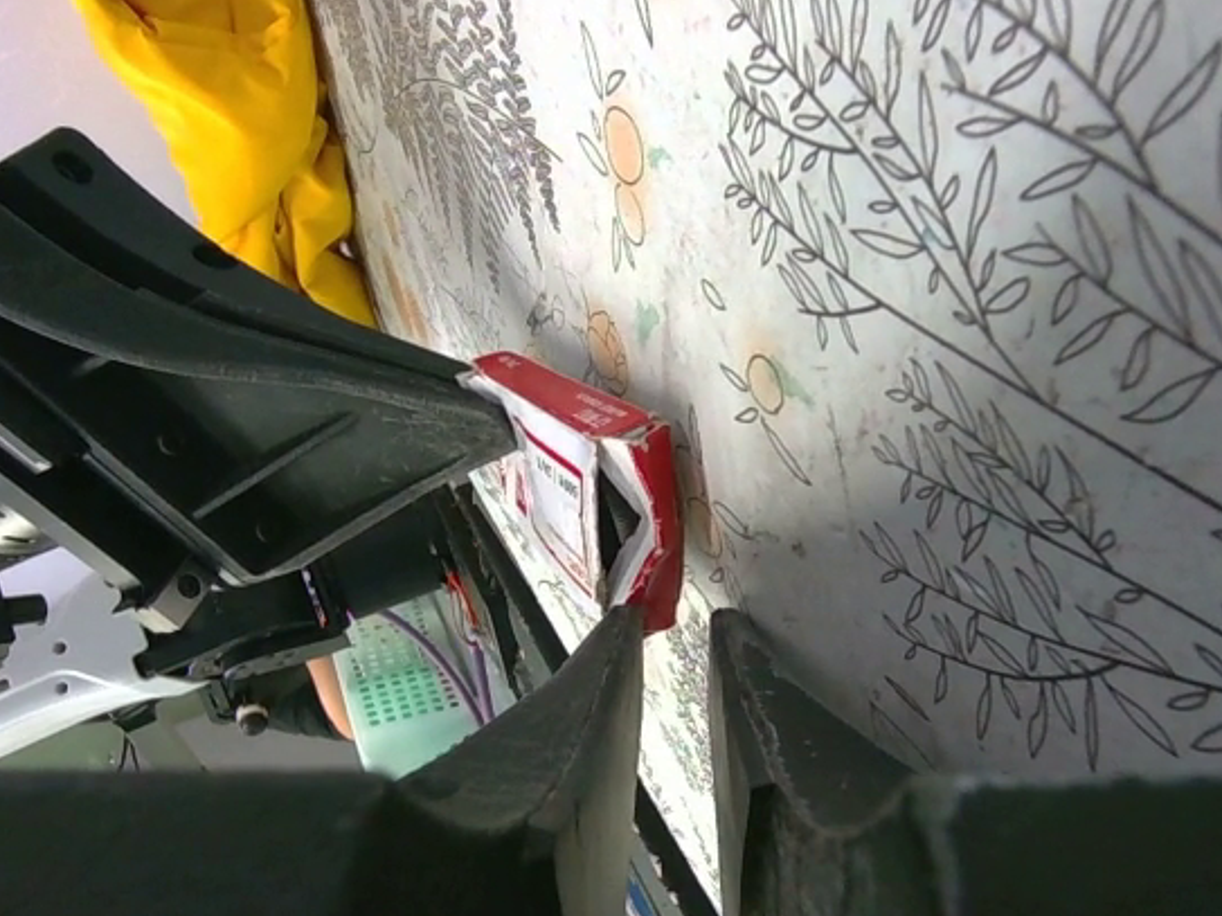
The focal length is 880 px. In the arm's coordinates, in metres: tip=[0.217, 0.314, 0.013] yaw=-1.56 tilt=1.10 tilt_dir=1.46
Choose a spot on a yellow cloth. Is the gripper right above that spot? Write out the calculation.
Yellow cloth: at (208, 41)
Spot straight below the gripper: (723, 604)
Gap right in the image: about -0.307 m
Gap up in the image: about 0.022 m
Image right, in the arm's axes = (cos(yaw), sin(yaw)) = (cos(-1.56), sin(-1.56)) = (0.011, -1.000)
Image up, in the arm's axes = (-sin(yaw), cos(yaw)) = (1.000, 0.011)
Move = gap right * image right + gap up * image up = -0.307 * (0.011, -1.000) + 0.022 * (1.000, 0.011) = (0.019, 0.307) m
Target = tip + move = (0.217, 0.314) + (0.019, 0.307) = (0.236, 0.621) m
Length of the move = sqrt(0.019^2 + 0.307^2) = 0.308 m
Lined up (within 0.02 m)? 0.308 >= 0.02, so no
